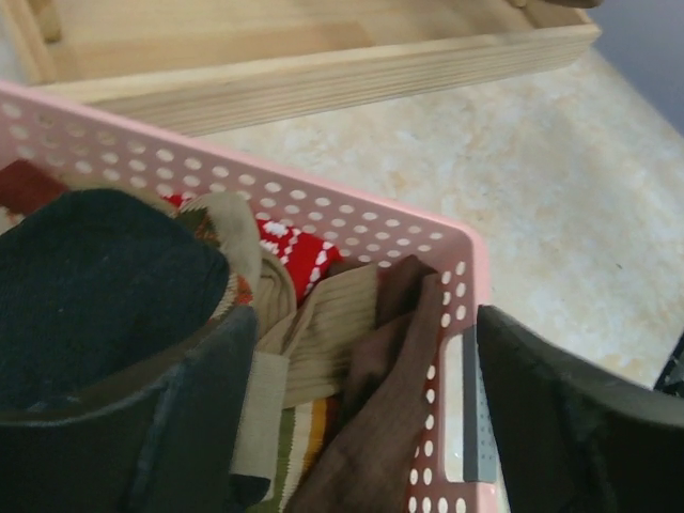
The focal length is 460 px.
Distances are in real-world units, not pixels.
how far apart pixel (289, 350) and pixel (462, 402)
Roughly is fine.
approx. 0.10 meters

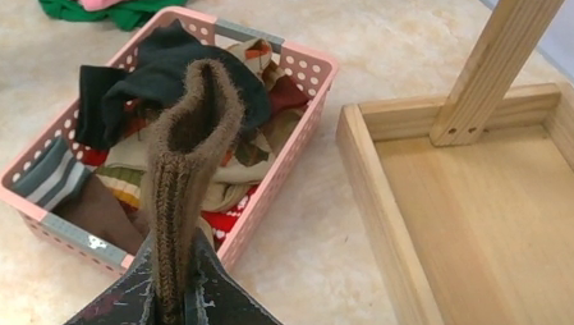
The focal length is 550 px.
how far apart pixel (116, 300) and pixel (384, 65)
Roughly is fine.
approx. 0.64 meters

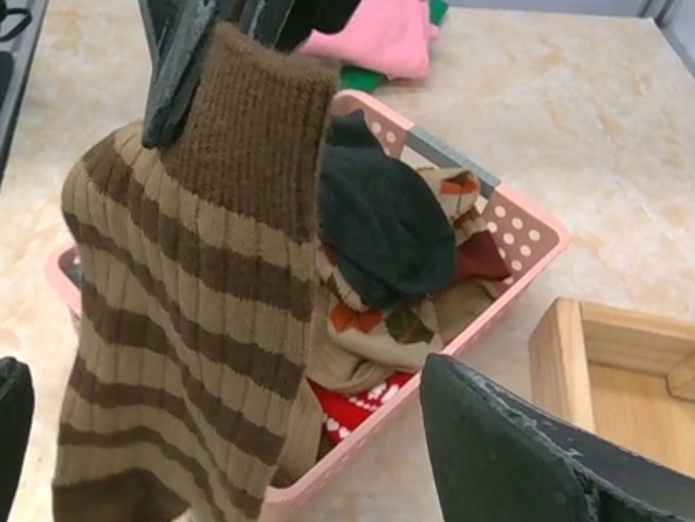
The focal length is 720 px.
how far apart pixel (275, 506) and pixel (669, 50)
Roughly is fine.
approx. 0.74 meters

